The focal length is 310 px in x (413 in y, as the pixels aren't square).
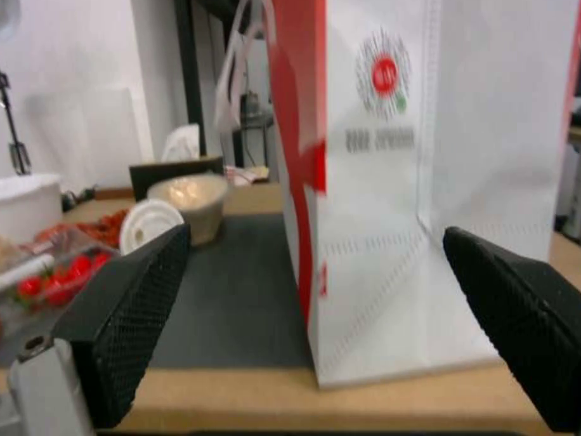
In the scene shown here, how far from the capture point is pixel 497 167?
218 millimetres

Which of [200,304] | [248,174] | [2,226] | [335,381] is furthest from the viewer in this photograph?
[248,174]

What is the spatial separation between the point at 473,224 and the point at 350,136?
108 millimetres

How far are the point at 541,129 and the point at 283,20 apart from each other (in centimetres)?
20.0

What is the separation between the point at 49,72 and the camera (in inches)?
34.08

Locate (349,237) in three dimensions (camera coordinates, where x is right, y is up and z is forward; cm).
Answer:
(4.1, -1.0, 21.5)

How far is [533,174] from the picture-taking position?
0.727ft

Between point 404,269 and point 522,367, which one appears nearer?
point 522,367

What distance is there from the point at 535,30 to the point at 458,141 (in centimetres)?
7.1

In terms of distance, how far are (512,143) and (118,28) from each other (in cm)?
93.4

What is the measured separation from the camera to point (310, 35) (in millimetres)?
194

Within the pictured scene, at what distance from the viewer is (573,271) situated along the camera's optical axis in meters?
0.358

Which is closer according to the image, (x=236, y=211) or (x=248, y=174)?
(x=236, y=211)

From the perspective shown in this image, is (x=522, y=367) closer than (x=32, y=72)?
Yes

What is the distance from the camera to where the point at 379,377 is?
0.805 feet

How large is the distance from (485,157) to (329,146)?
11.3 centimetres

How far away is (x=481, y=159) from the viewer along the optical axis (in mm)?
216

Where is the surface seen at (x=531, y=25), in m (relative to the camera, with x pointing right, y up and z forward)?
(0.158, 0.095, 0.200)

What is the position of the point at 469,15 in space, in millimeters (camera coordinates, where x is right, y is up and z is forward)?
(115, 97, 195)

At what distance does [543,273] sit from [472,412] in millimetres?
176

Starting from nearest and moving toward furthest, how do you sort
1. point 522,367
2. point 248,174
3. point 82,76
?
1. point 522,367
2. point 82,76
3. point 248,174

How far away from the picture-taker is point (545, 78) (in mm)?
208

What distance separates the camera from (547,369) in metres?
0.074
